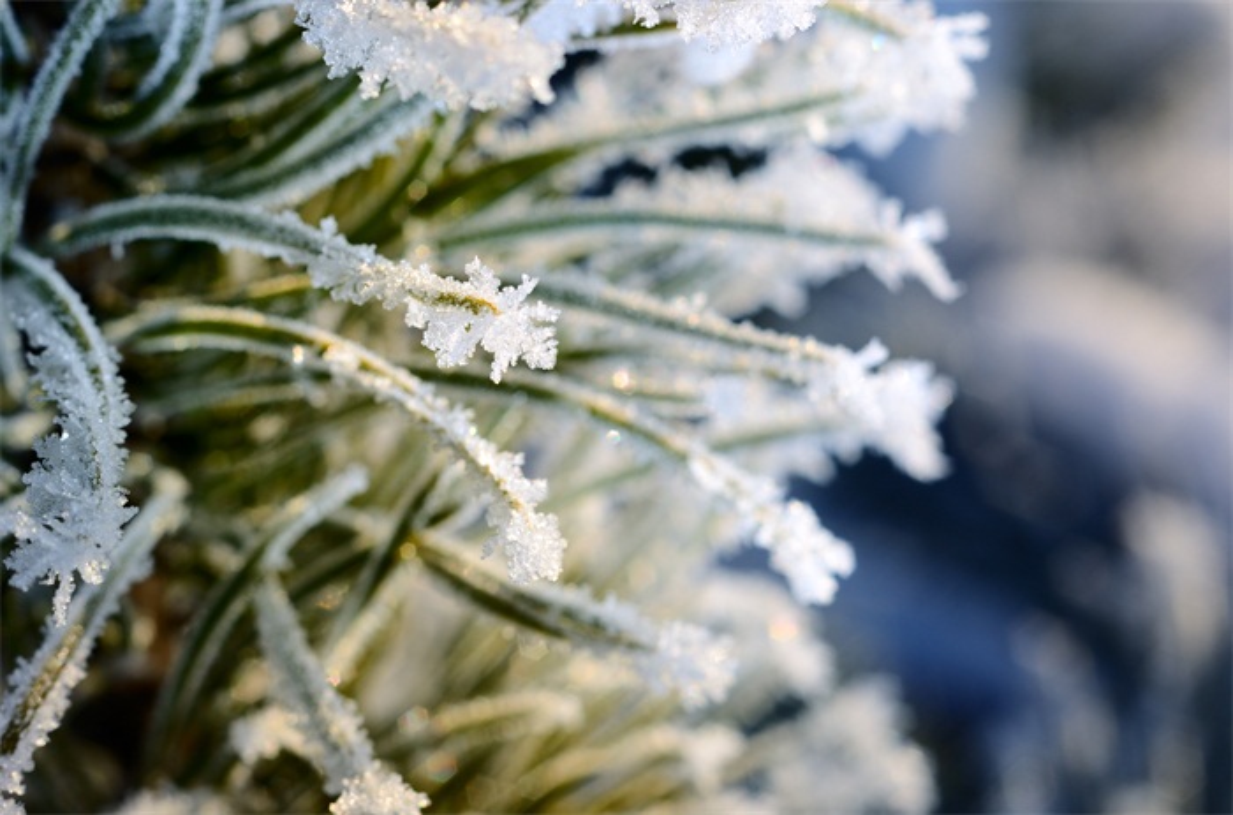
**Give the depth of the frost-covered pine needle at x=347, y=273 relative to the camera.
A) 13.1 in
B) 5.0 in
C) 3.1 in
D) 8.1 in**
C

